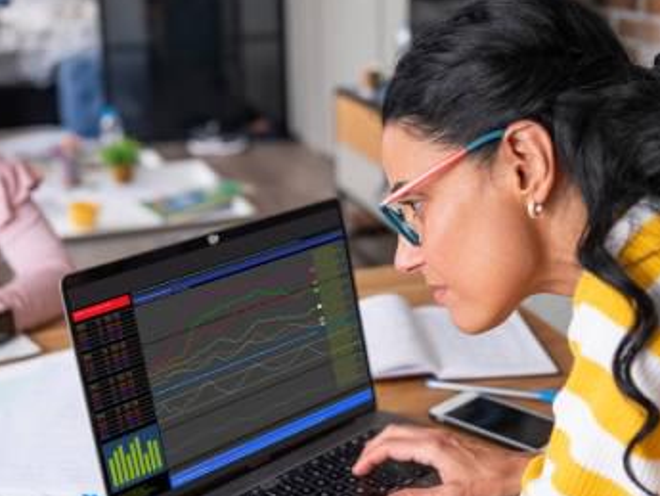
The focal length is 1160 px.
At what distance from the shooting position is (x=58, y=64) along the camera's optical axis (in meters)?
6.61

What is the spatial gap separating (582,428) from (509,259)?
0.16 metres

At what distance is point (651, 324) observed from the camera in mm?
807

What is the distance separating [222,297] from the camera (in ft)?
3.78

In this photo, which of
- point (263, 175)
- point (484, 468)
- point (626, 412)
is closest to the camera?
point (626, 412)

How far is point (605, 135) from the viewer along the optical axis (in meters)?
0.87

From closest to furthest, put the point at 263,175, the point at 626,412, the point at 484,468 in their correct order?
the point at 626,412 < the point at 484,468 < the point at 263,175

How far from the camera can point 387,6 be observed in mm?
5192

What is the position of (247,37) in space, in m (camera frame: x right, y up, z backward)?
(-0.46, 1.19, -6.52)

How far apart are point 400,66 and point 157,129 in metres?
5.61

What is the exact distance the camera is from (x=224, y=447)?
1.14m

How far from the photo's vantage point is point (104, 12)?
6.22m

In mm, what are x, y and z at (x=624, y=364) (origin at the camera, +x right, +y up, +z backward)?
(204, -81, -812)

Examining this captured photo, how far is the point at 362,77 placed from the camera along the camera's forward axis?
4.65 m

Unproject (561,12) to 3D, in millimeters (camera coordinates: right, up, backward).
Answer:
(194, 197, -980)

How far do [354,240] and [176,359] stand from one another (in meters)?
3.59

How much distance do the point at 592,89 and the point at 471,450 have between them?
40 cm

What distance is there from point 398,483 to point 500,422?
7.6 inches

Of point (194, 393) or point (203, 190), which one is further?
point (203, 190)

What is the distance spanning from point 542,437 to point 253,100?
18.1ft

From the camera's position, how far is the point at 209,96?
654 centimetres

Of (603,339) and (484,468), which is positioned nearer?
(603,339)

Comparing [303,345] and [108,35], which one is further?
[108,35]
